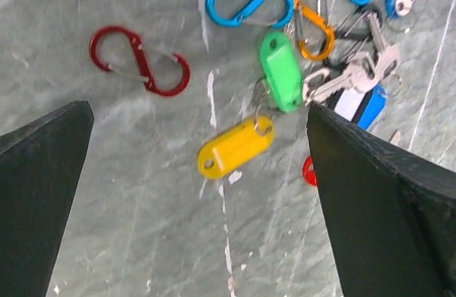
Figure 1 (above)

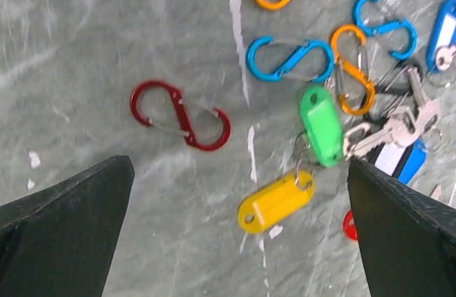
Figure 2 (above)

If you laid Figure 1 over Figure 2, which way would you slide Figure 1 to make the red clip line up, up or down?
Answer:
down
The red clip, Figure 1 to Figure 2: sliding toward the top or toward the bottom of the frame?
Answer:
toward the bottom
